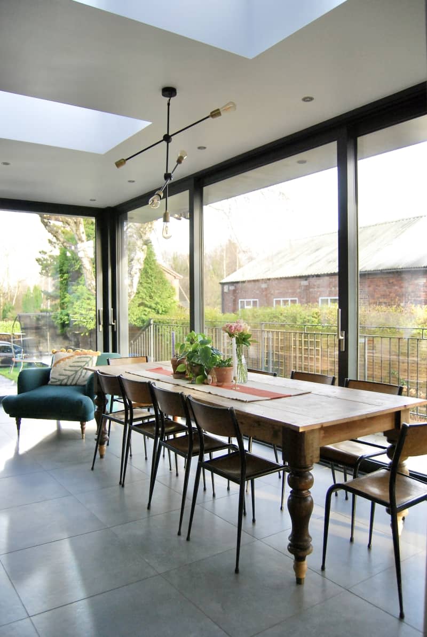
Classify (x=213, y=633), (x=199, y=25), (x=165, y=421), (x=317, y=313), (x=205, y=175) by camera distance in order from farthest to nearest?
(x=205, y=175) > (x=317, y=313) > (x=165, y=421) > (x=199, y=25) > (x=213, y=633)

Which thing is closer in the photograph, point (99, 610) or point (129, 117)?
point (99, 610)

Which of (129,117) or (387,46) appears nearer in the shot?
(387,46)

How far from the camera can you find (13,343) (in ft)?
21.9

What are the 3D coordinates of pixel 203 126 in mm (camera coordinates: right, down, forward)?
(-85, -1572, 3992)

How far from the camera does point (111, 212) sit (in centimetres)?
733

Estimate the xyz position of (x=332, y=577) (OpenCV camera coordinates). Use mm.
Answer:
(571, 1239, 2342)

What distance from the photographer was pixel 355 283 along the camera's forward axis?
3852 mm

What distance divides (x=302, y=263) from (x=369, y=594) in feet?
9.08

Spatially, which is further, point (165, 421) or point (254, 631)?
point (165, 421)

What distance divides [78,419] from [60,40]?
321 cm

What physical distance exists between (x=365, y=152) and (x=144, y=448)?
3.09 meters

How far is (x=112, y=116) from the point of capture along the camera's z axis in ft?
14.8

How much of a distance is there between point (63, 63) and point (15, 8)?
531mm

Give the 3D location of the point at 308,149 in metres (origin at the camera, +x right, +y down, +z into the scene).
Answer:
(0.82, -1.46, 4.21)

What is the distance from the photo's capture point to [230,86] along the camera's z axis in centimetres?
331

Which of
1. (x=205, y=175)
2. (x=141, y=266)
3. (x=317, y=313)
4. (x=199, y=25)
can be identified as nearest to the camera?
(x=199, y=25)

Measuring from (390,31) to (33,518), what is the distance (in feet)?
11.3

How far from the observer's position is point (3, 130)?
423 cm

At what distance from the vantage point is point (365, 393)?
2924 mm

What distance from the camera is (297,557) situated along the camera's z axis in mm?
2281

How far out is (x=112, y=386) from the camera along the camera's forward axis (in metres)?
3.68

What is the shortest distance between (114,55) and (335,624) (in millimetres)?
3137
